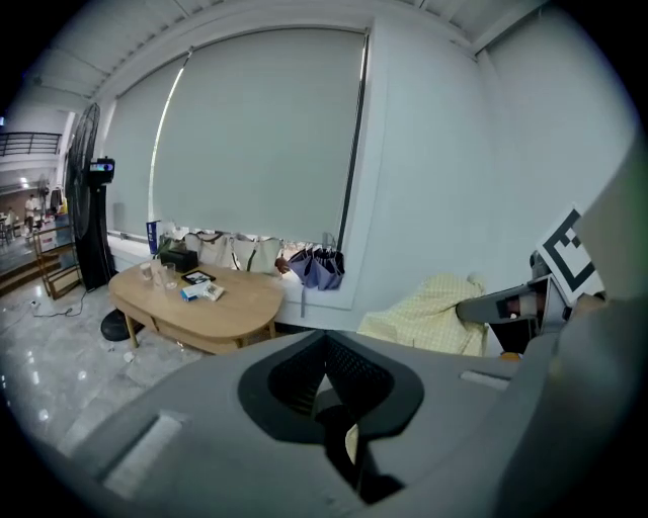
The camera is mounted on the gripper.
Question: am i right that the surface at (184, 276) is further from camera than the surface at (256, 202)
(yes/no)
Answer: No.

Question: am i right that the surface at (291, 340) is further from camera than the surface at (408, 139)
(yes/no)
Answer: No.

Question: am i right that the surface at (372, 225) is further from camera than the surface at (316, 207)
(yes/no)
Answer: No.

